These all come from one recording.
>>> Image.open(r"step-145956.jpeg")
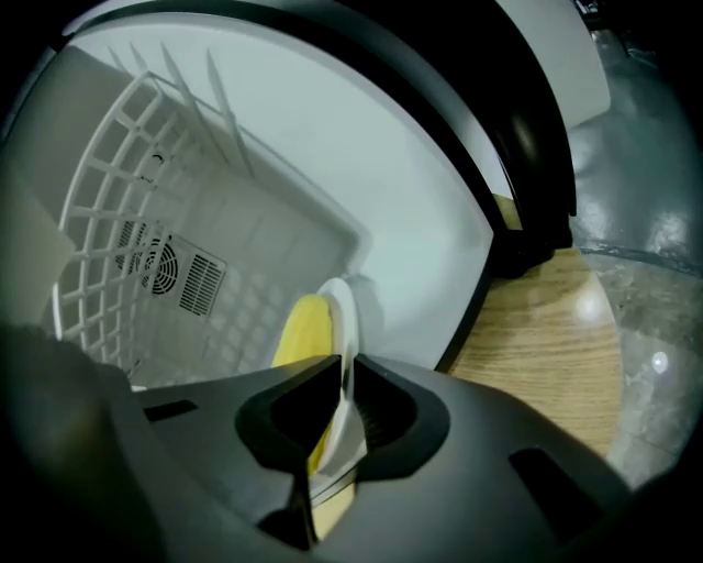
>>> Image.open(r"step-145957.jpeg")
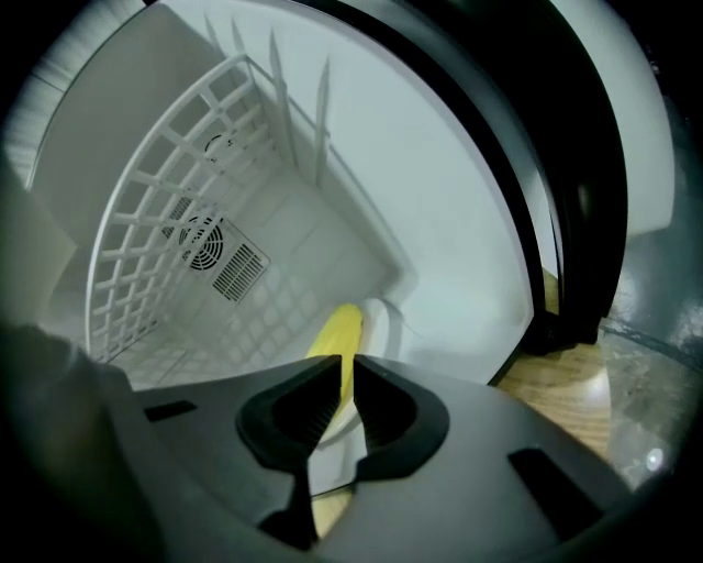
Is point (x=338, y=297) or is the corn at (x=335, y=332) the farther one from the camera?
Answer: Point (x=338, y=297).
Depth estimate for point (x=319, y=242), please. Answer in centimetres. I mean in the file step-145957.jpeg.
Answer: Around 23.9 centimetres.
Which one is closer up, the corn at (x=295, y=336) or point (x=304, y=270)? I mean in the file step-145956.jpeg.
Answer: The corn at (x=295, y=336).
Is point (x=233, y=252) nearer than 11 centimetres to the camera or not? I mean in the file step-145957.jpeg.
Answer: Nope.
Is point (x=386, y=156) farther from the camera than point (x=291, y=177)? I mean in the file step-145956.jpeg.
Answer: Nope.
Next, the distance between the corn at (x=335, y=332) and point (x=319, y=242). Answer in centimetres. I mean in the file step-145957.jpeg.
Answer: Around 13.3 centimetres.
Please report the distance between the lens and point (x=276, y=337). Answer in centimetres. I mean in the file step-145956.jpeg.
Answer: Around 25.0 centimetres.
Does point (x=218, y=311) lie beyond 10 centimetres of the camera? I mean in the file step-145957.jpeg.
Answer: Yep.
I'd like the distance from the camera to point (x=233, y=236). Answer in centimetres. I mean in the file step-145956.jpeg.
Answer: Around 20.1 centimetres.
